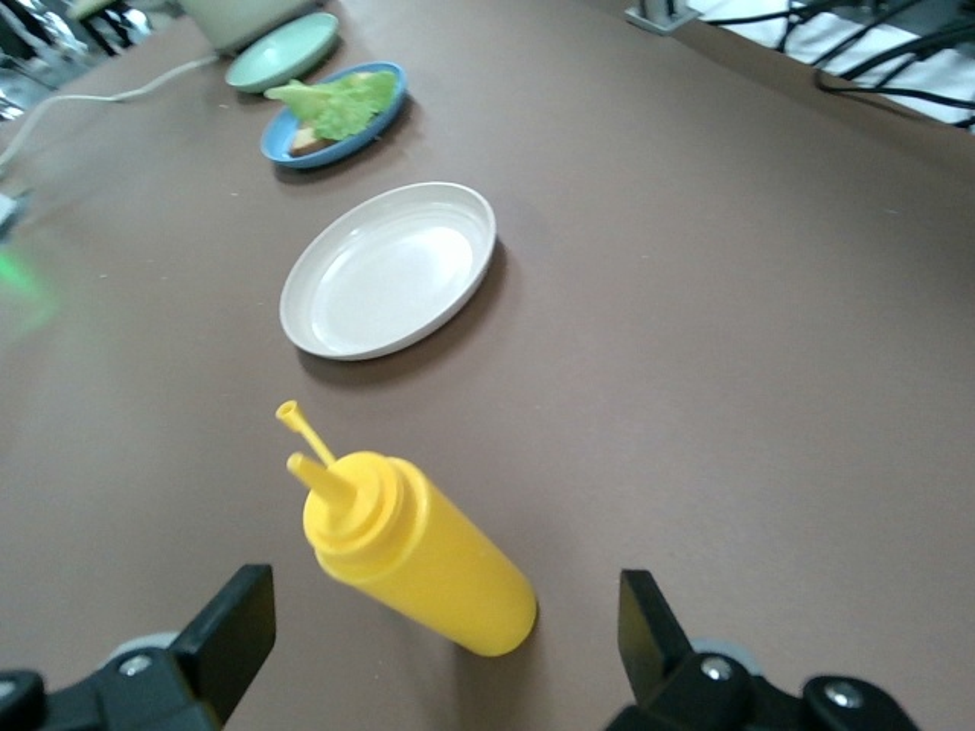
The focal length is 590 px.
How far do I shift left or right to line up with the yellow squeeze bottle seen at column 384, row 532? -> 24 millimetres left, approximately.
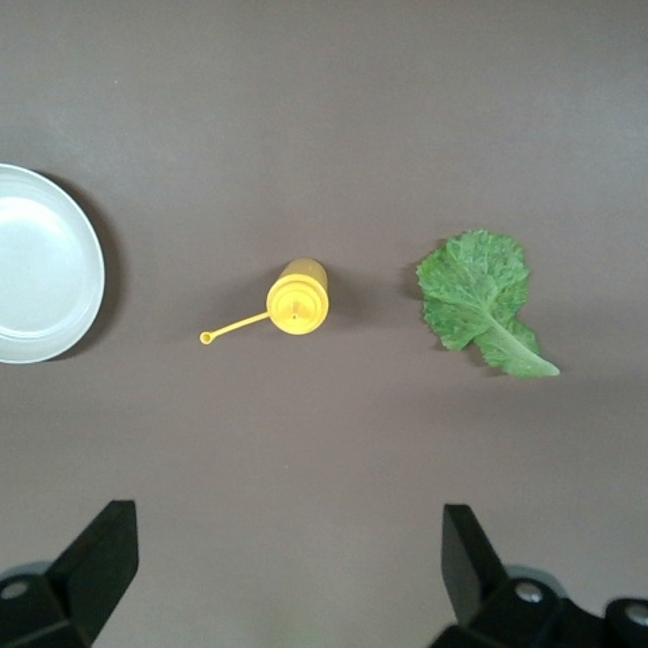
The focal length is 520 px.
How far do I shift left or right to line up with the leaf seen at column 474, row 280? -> 159 millimetres right, approximately.
